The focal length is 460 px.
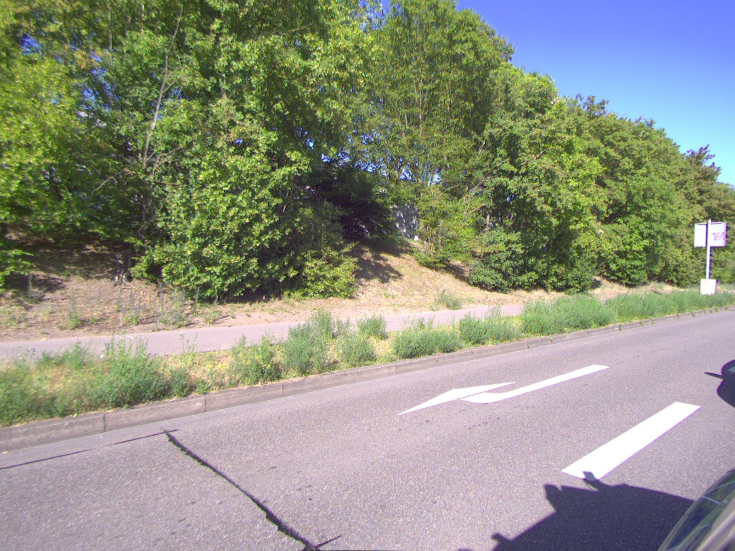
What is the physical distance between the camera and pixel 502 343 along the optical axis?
9.13 m

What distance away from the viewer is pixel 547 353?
8955 mm

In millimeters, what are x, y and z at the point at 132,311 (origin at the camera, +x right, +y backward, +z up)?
(-4495, -8563, -663)

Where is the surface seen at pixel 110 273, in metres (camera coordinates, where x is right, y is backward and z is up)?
(-5.85, -10.13, 0.03)

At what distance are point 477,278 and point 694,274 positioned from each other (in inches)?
1060

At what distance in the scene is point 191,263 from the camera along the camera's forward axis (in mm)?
10581

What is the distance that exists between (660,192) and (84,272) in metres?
30.3

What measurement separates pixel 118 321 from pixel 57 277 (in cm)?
232

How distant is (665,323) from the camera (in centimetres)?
1502

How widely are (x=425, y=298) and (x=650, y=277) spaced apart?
27568 mm

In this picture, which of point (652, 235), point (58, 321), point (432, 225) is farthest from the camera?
point (652, 235)

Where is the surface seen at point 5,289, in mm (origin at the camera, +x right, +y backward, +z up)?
(-6987, -8527, -256)

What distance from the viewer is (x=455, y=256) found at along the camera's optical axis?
1756cm

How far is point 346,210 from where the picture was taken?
55.1ft

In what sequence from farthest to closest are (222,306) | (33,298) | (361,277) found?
(361,277)
(222,306)
(33,298)

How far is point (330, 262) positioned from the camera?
13.1m

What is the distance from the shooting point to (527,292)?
19704 millimetres

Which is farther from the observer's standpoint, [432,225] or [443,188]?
[443,188]

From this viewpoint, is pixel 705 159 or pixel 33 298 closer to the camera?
pixel 33 298

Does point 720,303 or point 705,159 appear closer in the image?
point 720,303

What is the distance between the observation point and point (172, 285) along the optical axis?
10262 millimetres

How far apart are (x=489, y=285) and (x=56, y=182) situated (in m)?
14.8

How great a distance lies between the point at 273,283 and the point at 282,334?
3.82m
